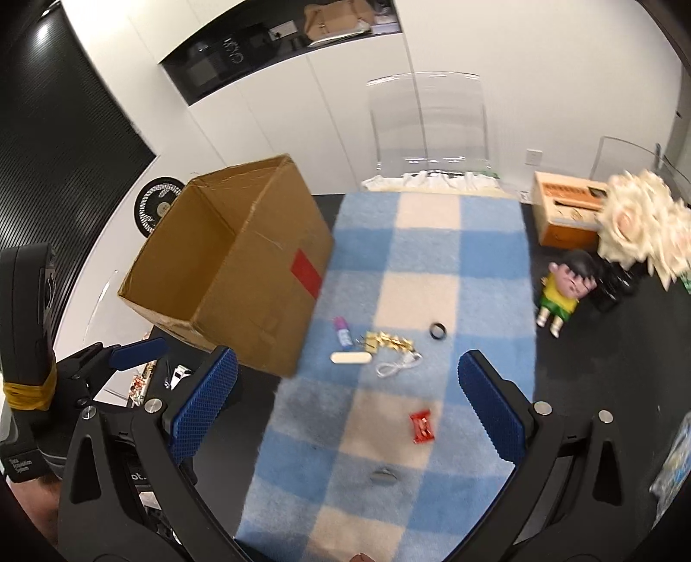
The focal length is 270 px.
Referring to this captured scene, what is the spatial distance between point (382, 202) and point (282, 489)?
23.06 inches

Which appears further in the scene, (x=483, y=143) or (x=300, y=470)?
(x=483, y=143)

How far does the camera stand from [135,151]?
959mm

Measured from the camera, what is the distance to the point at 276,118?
3.923ft

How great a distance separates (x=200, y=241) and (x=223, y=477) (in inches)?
19.19

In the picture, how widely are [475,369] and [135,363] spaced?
234 millimetres

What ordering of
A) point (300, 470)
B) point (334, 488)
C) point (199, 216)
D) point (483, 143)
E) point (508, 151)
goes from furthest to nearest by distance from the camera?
point (508, 151) > point (483, 143) > point (199, 216) > point (300, 470) > point (334, 488)

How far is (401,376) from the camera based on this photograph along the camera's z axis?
1.205 feet

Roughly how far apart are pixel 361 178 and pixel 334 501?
4.854 ft

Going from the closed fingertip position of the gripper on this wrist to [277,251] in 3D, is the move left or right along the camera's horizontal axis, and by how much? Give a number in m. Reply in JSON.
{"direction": "left", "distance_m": 0.096}

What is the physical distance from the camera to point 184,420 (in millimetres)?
65

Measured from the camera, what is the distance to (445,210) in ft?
1.639

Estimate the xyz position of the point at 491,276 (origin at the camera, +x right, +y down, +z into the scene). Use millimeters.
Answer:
(242, 6, 400)

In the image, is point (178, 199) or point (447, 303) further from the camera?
point (178, 199)

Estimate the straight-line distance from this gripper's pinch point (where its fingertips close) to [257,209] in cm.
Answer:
24.3

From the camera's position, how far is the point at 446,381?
1.125 feet

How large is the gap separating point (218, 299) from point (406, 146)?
3.841 ft

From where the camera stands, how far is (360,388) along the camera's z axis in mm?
376

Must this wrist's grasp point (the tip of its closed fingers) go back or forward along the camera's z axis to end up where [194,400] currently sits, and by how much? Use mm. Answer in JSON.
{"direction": "back", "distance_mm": 55}

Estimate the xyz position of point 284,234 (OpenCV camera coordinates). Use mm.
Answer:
(-89, -56, 370)

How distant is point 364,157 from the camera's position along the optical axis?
132.7 cm

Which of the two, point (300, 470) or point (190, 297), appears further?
point (190, 297)

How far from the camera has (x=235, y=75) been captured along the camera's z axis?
1020mm

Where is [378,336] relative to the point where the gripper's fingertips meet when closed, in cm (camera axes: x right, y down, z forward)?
(4.8, 6.2, 27.9)

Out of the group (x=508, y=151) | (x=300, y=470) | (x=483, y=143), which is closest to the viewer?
(x=300, y=470)

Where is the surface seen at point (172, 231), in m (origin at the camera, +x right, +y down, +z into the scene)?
(-0.352, -0.086, 0.449)

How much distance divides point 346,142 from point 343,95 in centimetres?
27.5
